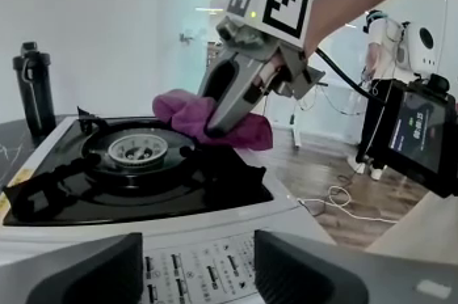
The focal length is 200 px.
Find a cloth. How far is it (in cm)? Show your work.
Location: (192, 117)
Opposite edges: (153, 104), (272, 143)
Size in the image = √((272 - 153)² + (143 - 104)²) = 125 px
Real size ≈ 16.5 cm
Distance = focal length · real size / size in the image = 200 · 16.5 / 125 = 26.4 cm
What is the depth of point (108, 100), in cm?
128.5
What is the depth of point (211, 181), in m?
0.174
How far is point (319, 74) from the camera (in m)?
0.240
